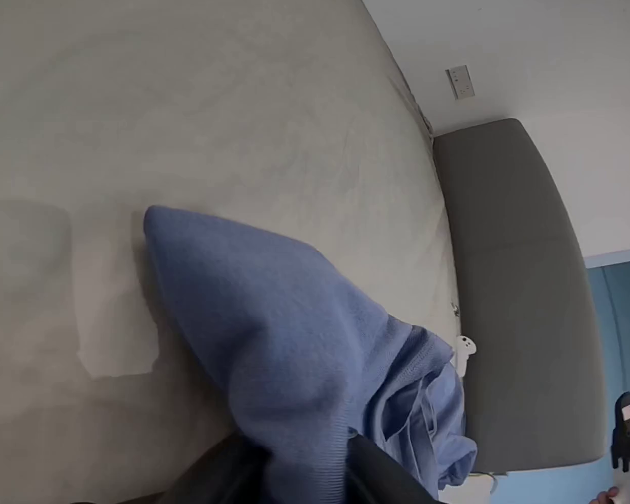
> Tell me which of point (530, 207) and point (490, 376) is more distant from the lens. Answer in a sentence.
It's point (530, 207).
> Depth to point (560, 278), please. Roughly is fine. Tell me briefly.
Roughly 741 millimetres from the viewpoint.
> What is the distance between the camera and point (479, 180)? Roughly is fine. Tell me briefly.
Roughly 1116 millimetres from the viewpoint.
> Which one is more in the foreground, point (475, 361) or point (469, 100)? Tell me briefly.
Going with point (475, 361).
> For this image, determine the depth of point (461, 180). Roughly is fine. Answer in a sentence.
I'd estimate 1173 millimetres.
